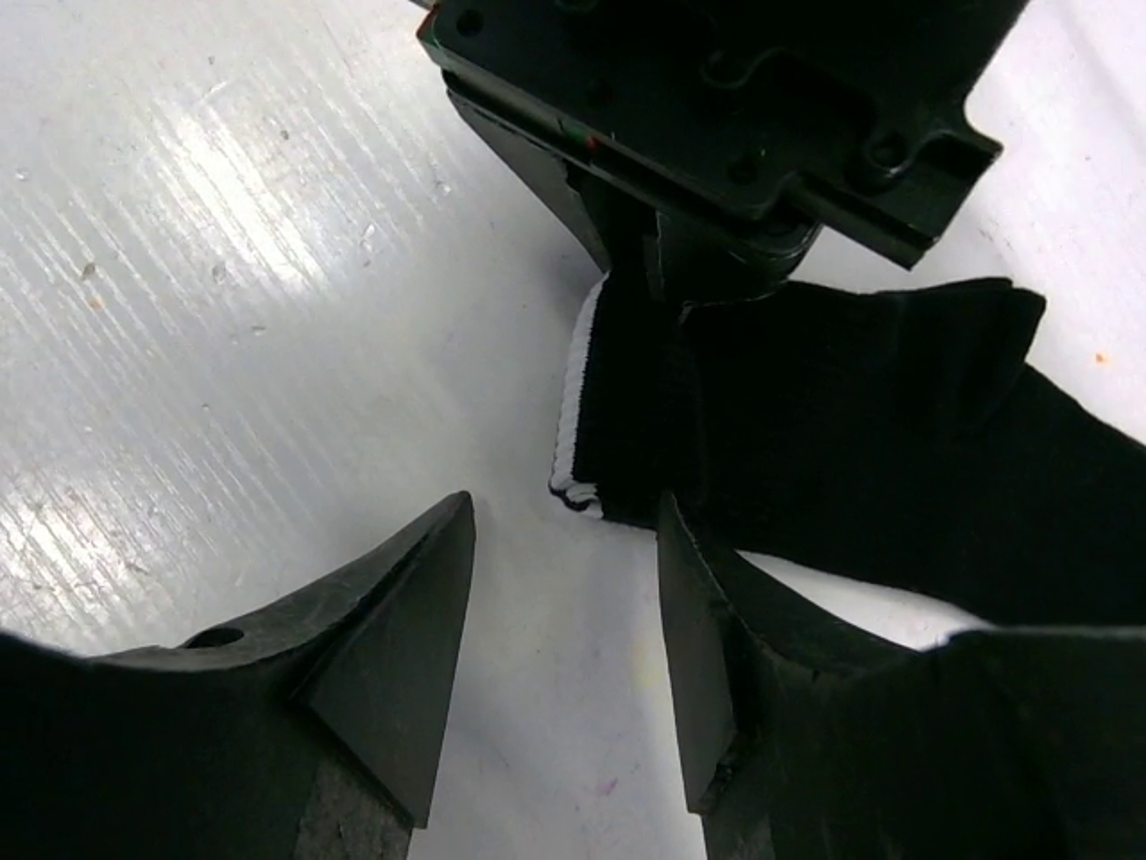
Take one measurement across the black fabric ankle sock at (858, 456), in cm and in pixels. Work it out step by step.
Actual span ≈ 7.6 cm
Edge pixels: (857, 577), (861, 296)
Span in pixels = √((861 − 857)² + (577 − 296)²) = 281 px
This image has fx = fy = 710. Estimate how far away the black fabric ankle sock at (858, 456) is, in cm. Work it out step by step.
Distance = focal length × actual span / span in pixels = 710 × 7.6 / 281 = 19.2 cm
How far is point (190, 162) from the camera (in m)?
0.153
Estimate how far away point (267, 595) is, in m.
0.146
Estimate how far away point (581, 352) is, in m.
0.160
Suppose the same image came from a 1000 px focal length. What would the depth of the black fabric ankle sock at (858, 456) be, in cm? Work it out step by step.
Distance = focal length × actual span / span in pixels = 1000 × 7.6 / 281 = 27.0 cm
